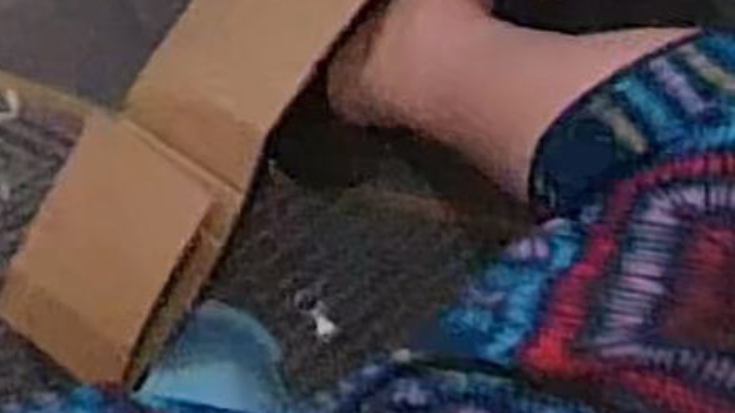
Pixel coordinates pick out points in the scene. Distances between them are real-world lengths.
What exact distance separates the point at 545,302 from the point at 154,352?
0.972ft

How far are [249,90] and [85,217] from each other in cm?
11.8

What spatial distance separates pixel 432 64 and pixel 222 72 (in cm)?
12.8

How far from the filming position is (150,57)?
0.712 m

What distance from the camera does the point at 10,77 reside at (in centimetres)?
70.1

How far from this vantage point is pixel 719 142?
42.7 cm

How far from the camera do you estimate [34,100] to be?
27.66 inches

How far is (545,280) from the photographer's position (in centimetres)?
45.8

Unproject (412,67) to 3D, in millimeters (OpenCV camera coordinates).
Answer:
(23, -73, 647)

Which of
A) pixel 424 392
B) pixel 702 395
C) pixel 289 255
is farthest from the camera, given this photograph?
pixel 289 255

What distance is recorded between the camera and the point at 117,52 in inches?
27.94

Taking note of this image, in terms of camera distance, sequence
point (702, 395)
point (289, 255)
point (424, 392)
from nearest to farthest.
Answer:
point (702, 395) < point (424, 392) < point (289, 255)

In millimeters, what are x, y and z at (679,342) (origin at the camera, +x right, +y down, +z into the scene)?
(98, 43, 412)

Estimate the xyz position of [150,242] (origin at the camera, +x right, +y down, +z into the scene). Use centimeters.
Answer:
(-11.9, 2.0, 66.7)

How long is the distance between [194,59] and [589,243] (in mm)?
328

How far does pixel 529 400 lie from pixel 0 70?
1.331 feet

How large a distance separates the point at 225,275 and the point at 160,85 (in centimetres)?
11.9

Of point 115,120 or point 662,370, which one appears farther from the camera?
point 115,120

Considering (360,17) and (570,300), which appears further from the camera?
(360,17)

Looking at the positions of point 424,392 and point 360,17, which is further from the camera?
point 360,17

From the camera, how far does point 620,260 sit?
43.1cm

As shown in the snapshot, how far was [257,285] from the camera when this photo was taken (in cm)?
73.6

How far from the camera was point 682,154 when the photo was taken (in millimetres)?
438
